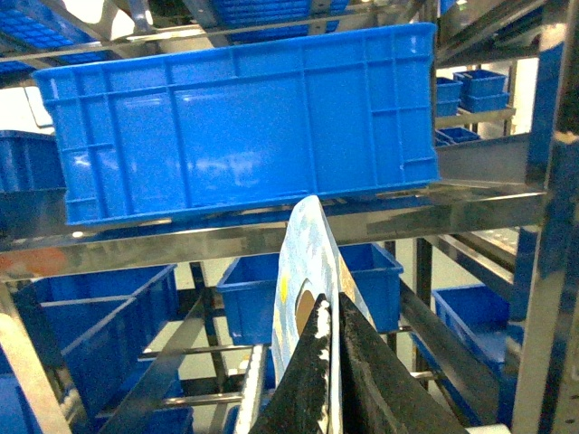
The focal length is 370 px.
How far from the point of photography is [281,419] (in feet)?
0.20

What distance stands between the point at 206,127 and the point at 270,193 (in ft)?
0.31

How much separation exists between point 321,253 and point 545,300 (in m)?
0.45

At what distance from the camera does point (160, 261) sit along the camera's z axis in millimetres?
400

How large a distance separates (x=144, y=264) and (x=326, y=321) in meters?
0.37

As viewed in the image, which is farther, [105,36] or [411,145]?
[105,36]

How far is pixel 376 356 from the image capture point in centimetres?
7.3

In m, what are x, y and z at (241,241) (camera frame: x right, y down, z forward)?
(-0.062, 0.021, 0.392)

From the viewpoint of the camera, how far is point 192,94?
362 millimetres

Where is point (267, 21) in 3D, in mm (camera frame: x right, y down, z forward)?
(-70, -446, 802)

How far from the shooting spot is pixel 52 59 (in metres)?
0.87

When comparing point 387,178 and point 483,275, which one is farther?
point 483,275

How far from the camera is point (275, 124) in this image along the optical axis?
0.38 metres

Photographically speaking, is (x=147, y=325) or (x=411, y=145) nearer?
(x=411, y=145)

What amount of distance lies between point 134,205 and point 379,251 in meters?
0.81

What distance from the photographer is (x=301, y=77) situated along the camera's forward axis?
0.37m

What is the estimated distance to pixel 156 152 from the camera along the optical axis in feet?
1.22

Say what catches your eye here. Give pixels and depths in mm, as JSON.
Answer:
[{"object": "large blue bin", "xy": [245, 117], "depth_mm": 369}, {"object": "bag", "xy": [302, 262], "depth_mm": 143}]
